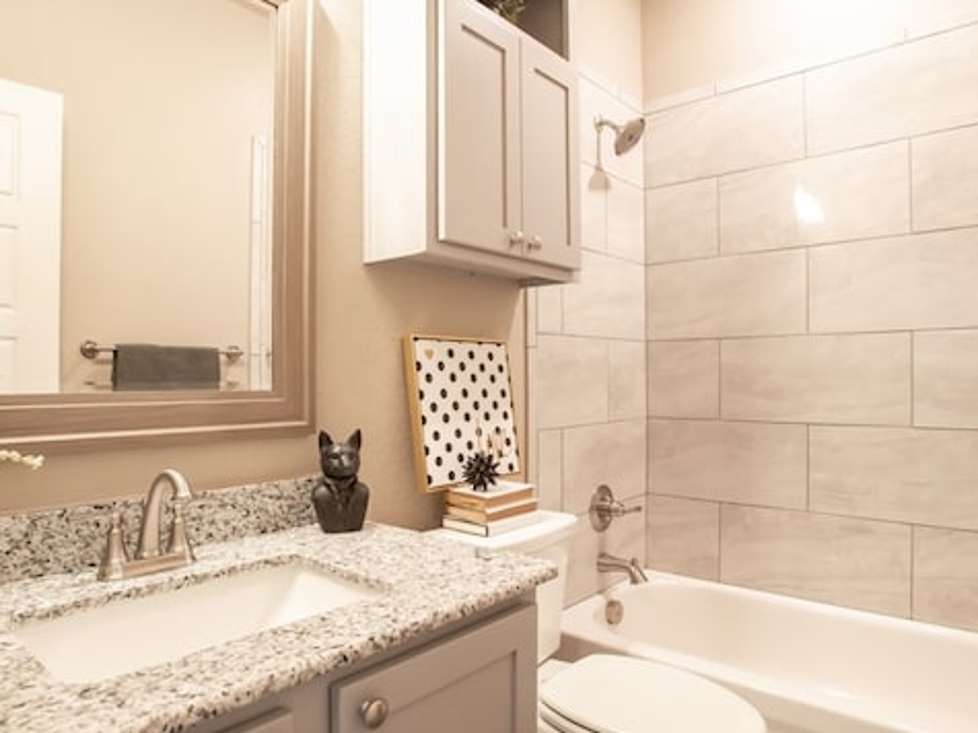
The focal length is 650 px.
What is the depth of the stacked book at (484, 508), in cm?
164.6
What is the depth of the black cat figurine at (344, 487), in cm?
133.1
